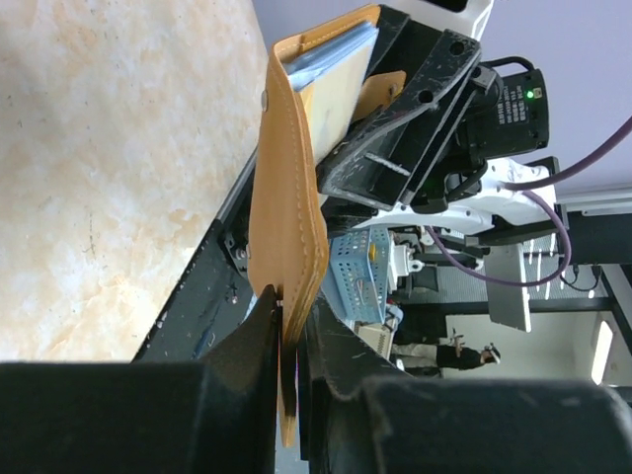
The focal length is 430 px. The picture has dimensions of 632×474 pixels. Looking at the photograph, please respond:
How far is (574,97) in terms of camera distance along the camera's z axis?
27.83 inches

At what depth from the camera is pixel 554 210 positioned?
1.703 feet

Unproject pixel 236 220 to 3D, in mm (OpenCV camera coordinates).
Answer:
(-93, -19, 496)

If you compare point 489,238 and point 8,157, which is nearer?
point 8,157

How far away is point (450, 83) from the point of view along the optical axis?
0.729 ft

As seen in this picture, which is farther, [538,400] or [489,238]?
[489,238]

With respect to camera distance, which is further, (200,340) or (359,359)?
(200,340)

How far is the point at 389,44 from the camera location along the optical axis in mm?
238

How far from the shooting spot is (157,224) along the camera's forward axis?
1.212 feet

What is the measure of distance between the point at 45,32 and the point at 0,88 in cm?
6.0

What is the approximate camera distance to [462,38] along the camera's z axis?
8.86 inches

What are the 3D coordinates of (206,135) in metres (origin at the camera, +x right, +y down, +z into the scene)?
(-0.121, -0.112, 0.464)

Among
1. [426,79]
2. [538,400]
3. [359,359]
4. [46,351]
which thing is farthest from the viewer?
[46,351]

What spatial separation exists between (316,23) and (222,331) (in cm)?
52.0

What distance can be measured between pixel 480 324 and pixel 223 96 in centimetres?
492.3

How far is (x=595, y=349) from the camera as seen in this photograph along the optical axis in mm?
4521

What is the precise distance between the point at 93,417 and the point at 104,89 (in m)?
0.347

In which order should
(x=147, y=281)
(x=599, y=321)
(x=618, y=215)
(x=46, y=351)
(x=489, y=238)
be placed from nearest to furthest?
(x=46, y=351) → (x=147, y=281) → (x=489, y=238) → (x=618, y=215) → (x=599, y=321)

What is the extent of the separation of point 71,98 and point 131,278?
14.0 centimetres

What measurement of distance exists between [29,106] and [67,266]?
104 mm

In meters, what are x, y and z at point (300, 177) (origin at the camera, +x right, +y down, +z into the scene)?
(-0.004, -0.015, 0.109)

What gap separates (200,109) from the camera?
1.507ft

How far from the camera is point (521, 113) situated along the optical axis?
299 mm
